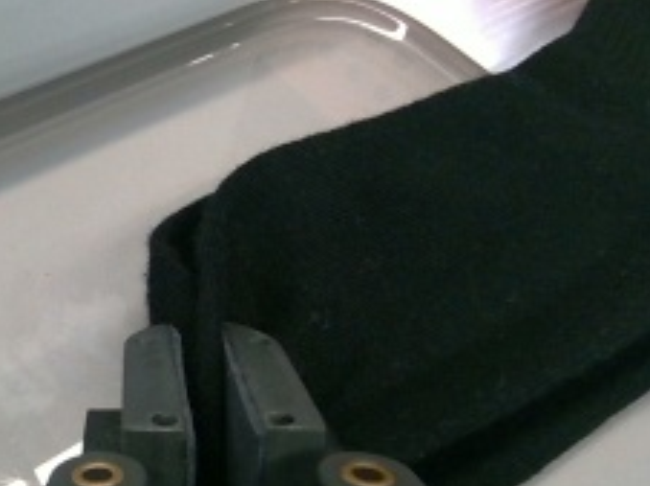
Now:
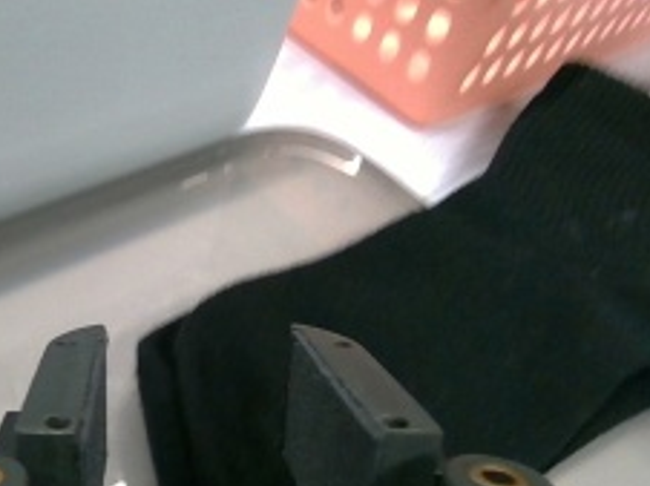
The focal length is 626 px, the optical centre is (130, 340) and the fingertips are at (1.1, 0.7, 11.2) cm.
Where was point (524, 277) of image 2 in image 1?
[619, 151]
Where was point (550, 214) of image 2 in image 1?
out of view
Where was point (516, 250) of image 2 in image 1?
[612, 121]
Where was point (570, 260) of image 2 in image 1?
out of view
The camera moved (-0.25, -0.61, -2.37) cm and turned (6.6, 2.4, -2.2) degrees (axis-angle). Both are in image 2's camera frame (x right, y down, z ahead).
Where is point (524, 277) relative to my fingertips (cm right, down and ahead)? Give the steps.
Match in image 1: (619, 151)
Lens distortion: small
Without the rotation = (619, 151) rotated by (-6.6, -2.4, 2.2) degrees = (572, 249)
Shift in x = 572 - 524 = 48 px
Pixels from centre = 572 - 130 = 442 px
Depth = (focal length * move right - pixels from centre * move ahead) / shift = (626 * (-0.25) - 442 * (-2.37)) / 48 = (-156.5 - (-1047.54)) / 48 = 891.04 / 48 = 18.6 cm
Right of the camera = (x - centre x) * depth / focal length = (524 - 130) * 18.6 / 626 = 11.7 cm
Down from the camera = (y - centre y) * depth / focal length = (277 - 340) * 18.6 / 626 = -1.9 cm
From the fingertips = (right, down, depth) - fingertips = (11.7, -1.9, 18.6) - (1.1, 0.7, 11.2) = (10.6, -2.6, 7.4) cm
Between the fingers? no
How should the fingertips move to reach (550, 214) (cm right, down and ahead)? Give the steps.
Match in image 1: out of view, so can't triangulate
Estimated depth ≈ 21.0 cm
Right of the camera ≈ 14.3 cm
Down from the camera ≈ -4.3 cm
From the fingertips = (right, down, depth) - fingertips = (14.3, -4.3, 21.0) - (1.1, 0.7, 11.2) = (13.2, -5.0, 9.8) cm
Between the fingers? no
